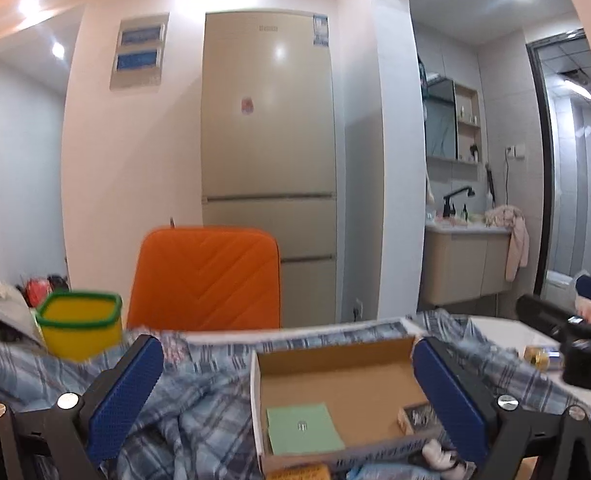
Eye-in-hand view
Q1. What's the 3D distance the surface at (72, 163) to the surface at (310, 118)? Answer in a sentence.
A1. Between the surface at (72, 163) and the surface at (310, 118), the distance is 1.37 metres.

Q2. The surface at (310, 118) or the surface at (530, 153), which one's closer? Answer in a sentence.
A2. Between the surface at (530, 153) and the surface at (310, 118), the one that comes first in depth is the surface at (310, 118).

Q3. How far from the camera would you say the surface at (72, 163) is? Answer in a sentence.
A3. Seen from the camera, the surface at (72, 163) lies at a depth of 1.33 metres.

Q4. Is the surface at (301, 53) less than 2.1 metres out from the lens?
A4. yep

Q5. For the surface at (198, 123) and the surface at (297, 473), how much farther from the camera is the first? Answer in a sentence.
A5. The range offset of the surface at (198, 123) beyond the surface at (297, 473) is 1.28 metres.

Q6. Does the gap between the lens and the surface at (488, 71) exceed 0.9 metres?
A6. yep

